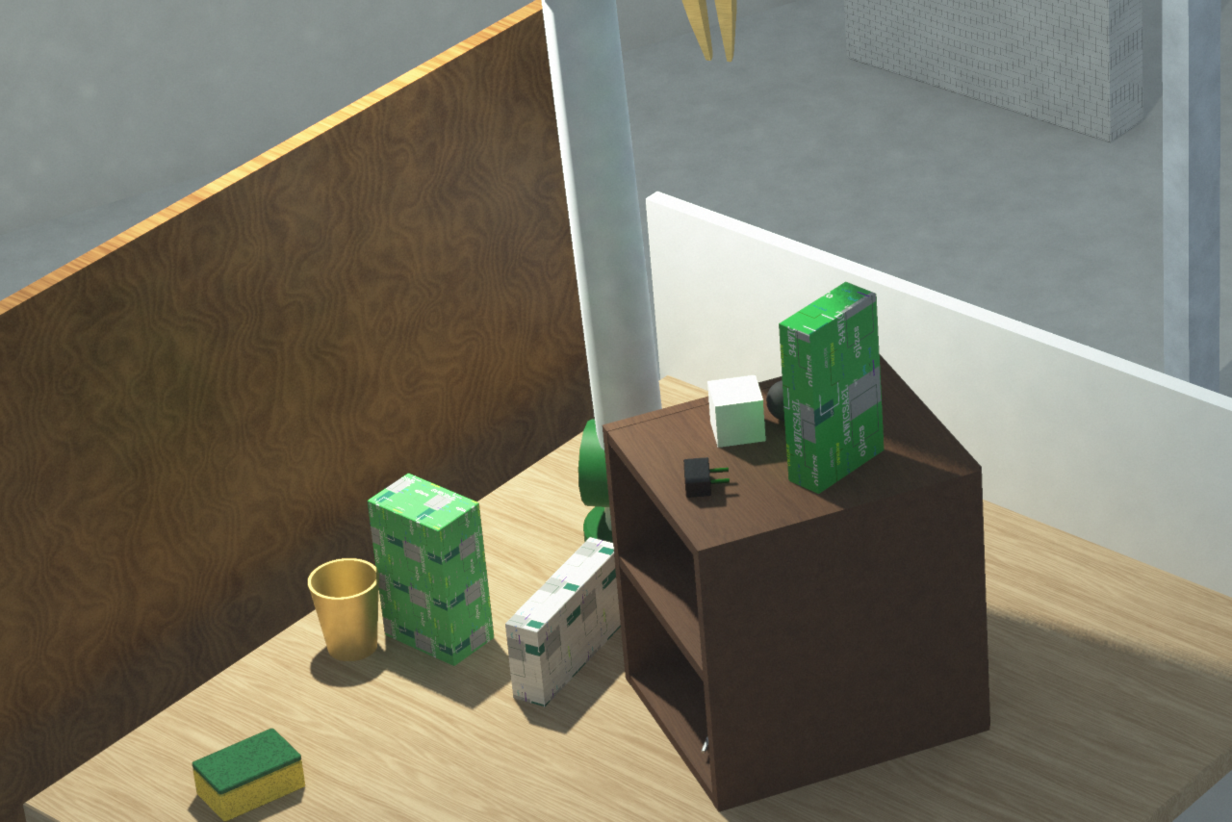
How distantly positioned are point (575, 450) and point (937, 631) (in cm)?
69.7

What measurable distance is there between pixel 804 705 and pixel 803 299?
643 millimetres

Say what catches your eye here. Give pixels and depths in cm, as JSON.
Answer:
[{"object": "plug", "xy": [701, 476], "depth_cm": 381.4}, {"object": "sponge", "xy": [248, 774], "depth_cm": 395.0}]

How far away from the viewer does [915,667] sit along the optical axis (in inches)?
153.99

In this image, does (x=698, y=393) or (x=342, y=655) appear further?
(x=698, y=393)

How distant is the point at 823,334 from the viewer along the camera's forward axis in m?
3.735

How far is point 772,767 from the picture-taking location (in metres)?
3.905

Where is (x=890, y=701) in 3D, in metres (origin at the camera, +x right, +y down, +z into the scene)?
(0.266, 0.281, 3.920)

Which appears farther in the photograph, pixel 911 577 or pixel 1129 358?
pixel 1129 358

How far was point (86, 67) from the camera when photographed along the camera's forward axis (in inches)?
262.54

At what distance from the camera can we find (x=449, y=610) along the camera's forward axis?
4.111m

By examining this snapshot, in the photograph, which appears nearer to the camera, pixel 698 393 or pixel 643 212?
pixel 698 393

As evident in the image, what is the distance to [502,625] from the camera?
13.786ft

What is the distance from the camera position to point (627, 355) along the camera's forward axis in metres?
4.121

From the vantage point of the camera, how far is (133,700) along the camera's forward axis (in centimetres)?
419.1

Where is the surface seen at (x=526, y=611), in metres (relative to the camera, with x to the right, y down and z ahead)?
(-0.089, 0.201, 4.056)

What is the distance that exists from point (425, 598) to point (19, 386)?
48.2 centimetres

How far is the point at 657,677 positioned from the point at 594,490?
0.243 m
